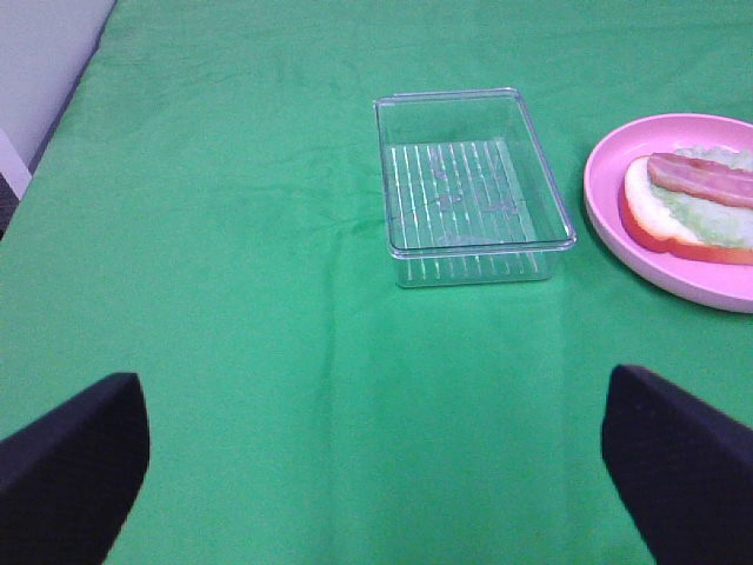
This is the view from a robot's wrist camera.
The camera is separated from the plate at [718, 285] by 43.8 cm.
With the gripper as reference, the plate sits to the right.
